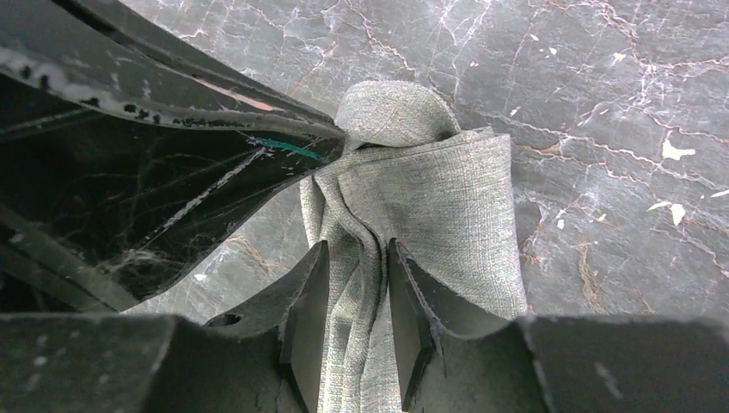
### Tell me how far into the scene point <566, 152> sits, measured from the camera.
0.159 metres

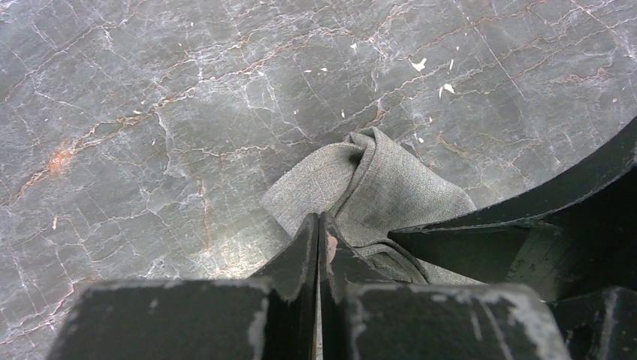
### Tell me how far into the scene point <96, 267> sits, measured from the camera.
0.184 metres

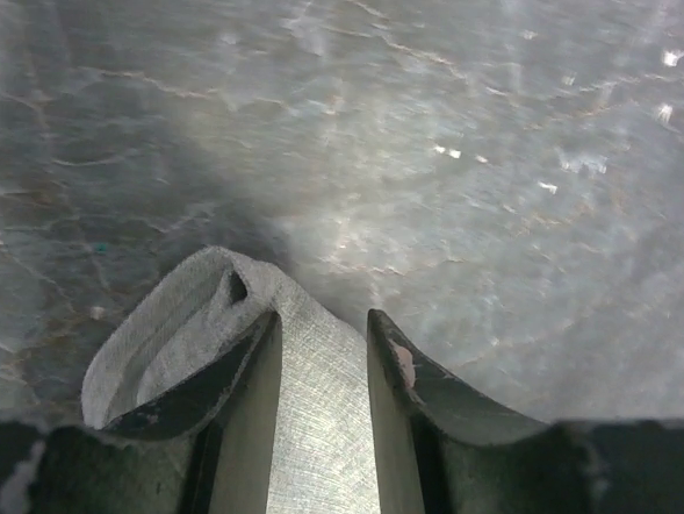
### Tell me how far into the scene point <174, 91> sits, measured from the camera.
0.117 metres

